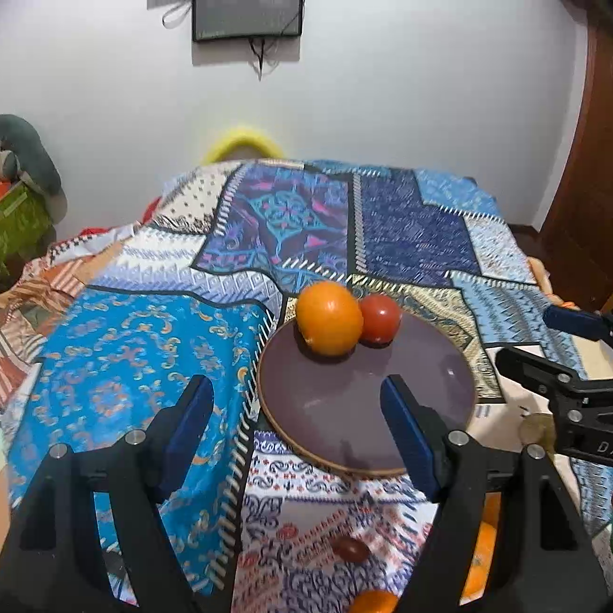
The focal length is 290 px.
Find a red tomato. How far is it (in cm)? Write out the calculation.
Location: (379, 317)
Edges: (380, 294), (381, 345)
Size in the image = sqrt((381 - 380)^2 + (345 - 294)^2) = 51 px
True size ≈ 4.9 cm
Depth = focal length * true size / size in the image = 290 * 4.9 / 51 = 27.9 cm
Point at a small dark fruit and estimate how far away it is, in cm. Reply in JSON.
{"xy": [351, 549], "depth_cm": 13.8}
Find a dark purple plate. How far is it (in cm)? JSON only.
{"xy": [344, 424], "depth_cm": 21.4}
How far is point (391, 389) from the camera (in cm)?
10.1
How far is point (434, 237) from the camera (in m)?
0.419
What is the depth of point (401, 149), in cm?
116.9
